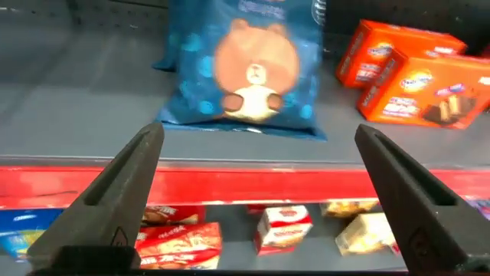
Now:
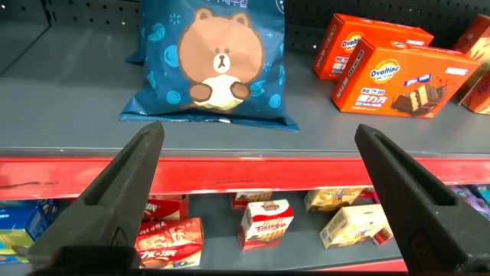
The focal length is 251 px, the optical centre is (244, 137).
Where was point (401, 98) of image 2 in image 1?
[430, 108]
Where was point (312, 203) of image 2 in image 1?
[328, 209]
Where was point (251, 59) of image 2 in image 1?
[286, 70]
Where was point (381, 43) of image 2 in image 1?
[414, 52]
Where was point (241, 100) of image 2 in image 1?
[274, 111]
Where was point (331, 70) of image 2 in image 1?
[356, 78]
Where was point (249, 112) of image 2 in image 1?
[279, 122]
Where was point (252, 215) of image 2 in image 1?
[270, 220]
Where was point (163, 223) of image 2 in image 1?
[181, 227]
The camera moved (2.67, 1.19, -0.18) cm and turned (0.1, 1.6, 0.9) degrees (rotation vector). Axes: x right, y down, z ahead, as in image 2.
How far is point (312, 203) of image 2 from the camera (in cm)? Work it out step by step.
Same point in image 1: (328, 209)
Lens distortion: small
Corrected for the turn = (328, 209) rotated by (-0.1, -1.6, -0.9) degrees = (321, 208)
Shift in x = 321 - 312 = 9 px, too small to triangulate
Depth ≈ 70.0 cm
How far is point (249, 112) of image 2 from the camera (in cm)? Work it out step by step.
Same point in image 1: (279, 122)
Lens distortion: small
Corrected for the turn = (279, 122) rotated by (-0.1, -1.6, -0.9) degrees = (272, 122)
Shift in x = 272 - 249 = 23 px
Pixels from centre = 272 - 244 = 28 px
Depth = (focal length · move right - pixels from centre · move ahead) / shift = (251 · 2.67 - 28 · (-0.18)) / 23 = (670.17 - (-5.04)) / 23 = 675.21 / 23 = 29.4 cm
